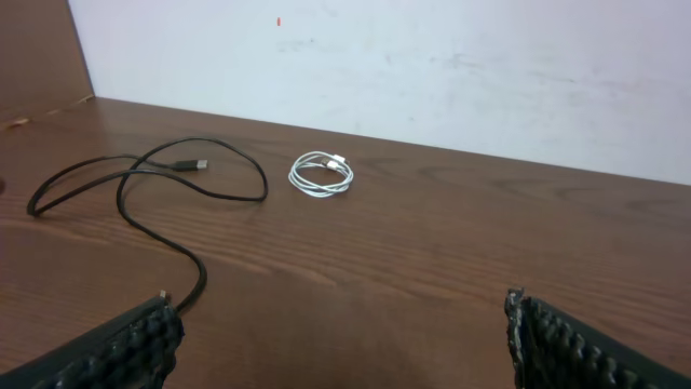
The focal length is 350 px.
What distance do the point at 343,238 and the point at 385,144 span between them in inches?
10.47

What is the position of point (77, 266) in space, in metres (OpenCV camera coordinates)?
(-0.240, 0.063, 0.307)

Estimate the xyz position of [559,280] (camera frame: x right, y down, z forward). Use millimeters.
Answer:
(217, 87, 356)

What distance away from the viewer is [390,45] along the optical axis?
0.54 meters

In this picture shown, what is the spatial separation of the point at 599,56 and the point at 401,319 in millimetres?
495

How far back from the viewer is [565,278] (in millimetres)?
360

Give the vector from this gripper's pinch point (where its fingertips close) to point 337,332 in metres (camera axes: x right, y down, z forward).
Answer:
(-0.008, 0.075, 0.184)

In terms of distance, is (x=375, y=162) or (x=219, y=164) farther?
(x=375, y=162)

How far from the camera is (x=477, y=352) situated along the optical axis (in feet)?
0.91

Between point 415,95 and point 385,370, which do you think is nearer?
point 385,370

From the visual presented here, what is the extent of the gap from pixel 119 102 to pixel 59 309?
1.636 feet

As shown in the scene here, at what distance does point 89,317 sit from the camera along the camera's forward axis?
26.7cm

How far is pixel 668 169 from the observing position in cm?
57.6

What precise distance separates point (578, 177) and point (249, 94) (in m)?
0.57

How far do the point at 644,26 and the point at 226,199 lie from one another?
60.9 cm

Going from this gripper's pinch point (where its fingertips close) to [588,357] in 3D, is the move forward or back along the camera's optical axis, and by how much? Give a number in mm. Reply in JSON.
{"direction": "back", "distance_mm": 26}

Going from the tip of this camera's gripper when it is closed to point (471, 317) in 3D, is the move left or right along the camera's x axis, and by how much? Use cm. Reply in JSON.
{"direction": "right", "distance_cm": 10.9}

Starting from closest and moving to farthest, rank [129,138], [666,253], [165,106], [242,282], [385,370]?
[385,370]
[242,282]
[666,253]
[129,138]
[165,106]

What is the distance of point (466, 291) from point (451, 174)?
23.6cm

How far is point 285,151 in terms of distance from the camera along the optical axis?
1.760 ft

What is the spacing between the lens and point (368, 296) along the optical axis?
31.4cm

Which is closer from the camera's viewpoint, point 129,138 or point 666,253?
point 666,253

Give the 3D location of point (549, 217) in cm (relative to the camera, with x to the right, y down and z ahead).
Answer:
(26.1, 2.9, 45.3)

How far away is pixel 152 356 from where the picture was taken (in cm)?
8.6

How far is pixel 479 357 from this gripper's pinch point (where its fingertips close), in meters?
0.23

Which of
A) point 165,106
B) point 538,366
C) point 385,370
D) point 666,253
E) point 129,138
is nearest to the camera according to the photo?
point 538,366

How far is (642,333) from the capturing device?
0.31 m
